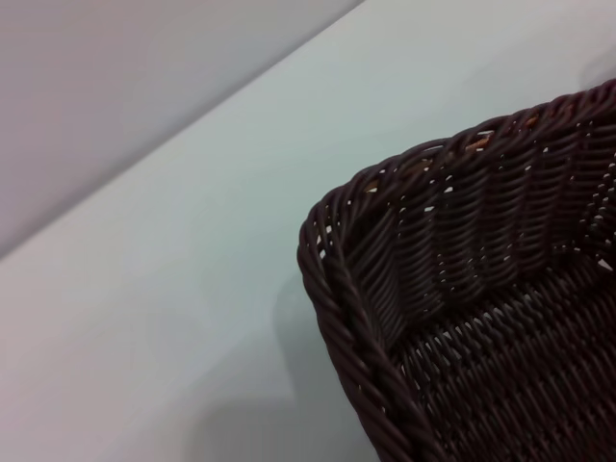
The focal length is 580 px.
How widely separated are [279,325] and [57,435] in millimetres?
125

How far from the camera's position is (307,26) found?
45.8 centimetres

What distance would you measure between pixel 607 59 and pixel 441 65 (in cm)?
10.9

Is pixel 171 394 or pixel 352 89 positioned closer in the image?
pixel 171 394

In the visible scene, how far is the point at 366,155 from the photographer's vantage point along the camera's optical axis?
37.6 centimetres

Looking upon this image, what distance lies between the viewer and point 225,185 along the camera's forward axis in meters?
0.37

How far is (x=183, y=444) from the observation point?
28.7 cm

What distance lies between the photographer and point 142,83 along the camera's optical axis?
1.288ft

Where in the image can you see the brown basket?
(385, 289)

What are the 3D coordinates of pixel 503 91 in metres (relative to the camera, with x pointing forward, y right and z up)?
(0.399, 0.137, 0.096)

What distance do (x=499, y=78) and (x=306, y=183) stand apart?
0.16 m

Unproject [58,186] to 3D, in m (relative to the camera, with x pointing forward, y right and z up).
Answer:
(0.395, -0.162, 0.032)

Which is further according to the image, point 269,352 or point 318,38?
point 318,38

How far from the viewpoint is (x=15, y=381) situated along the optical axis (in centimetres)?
32.1

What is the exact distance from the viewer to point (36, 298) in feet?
1.15

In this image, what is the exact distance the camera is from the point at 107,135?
0.40 meters

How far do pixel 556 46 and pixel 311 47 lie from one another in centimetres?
17.4
